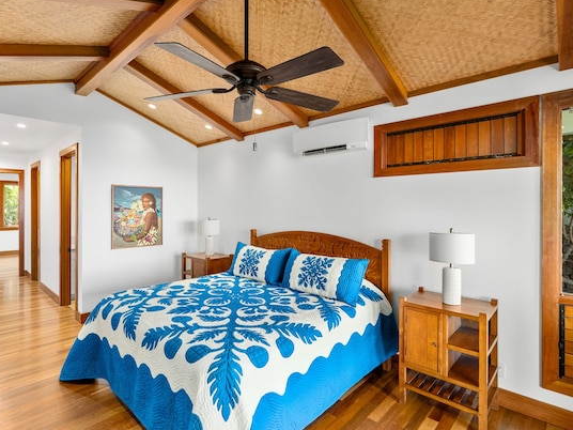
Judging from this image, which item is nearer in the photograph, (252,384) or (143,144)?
(252,384)

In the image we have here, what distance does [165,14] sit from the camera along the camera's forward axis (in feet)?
7.49

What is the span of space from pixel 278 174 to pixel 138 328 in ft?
8.63

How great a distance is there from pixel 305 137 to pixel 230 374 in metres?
2.82

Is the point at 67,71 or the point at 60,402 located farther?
the point at 67,71

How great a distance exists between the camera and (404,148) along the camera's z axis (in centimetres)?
323

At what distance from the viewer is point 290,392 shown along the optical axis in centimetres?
193

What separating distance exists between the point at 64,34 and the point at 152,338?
8.73 ft

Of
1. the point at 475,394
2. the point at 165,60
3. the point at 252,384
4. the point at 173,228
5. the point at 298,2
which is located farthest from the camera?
the point at 173,228

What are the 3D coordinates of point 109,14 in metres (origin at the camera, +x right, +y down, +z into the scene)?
(-1.44, -1.63, 2.47)

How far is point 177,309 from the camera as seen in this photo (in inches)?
97.6

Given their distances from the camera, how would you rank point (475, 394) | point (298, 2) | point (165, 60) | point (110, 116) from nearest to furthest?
point (298, 2) → point (475, 394) → point (165, 60) → point (110, 116)

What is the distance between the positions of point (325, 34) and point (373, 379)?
3.00 m

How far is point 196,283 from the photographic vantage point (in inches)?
131

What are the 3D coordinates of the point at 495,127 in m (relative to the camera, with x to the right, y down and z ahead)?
(1.72, -0.72, 2.75)

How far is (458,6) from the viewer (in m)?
2.12

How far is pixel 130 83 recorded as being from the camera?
385 cm

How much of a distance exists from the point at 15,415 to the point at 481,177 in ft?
13.3

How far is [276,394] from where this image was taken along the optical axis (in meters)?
1.84

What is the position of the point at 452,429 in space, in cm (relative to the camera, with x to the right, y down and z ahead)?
(116, 151, 234)

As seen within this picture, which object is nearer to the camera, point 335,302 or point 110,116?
point 335,302

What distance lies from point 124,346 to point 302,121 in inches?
115

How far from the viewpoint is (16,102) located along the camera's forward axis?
344 centimetres
